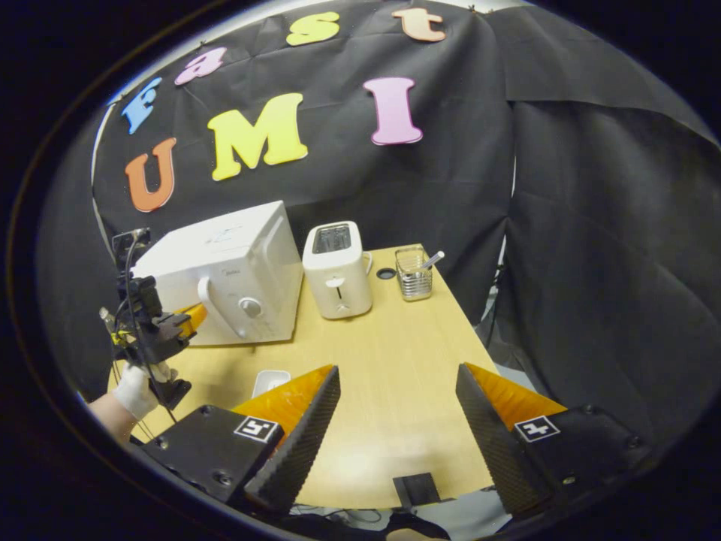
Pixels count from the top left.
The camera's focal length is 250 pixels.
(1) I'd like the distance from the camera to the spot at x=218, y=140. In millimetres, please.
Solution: Estimated at 629 mm.
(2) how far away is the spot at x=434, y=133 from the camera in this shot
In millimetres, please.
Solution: Estimated at 654 mm.
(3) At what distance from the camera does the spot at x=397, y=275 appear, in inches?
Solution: I'd say 23.2 in.
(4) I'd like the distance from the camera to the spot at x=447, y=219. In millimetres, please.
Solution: The camera is 821 mm from the spot at x=447, y=219.
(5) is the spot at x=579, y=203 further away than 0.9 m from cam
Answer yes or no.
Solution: No
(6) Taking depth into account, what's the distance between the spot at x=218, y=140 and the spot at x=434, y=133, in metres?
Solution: ~0.771 m
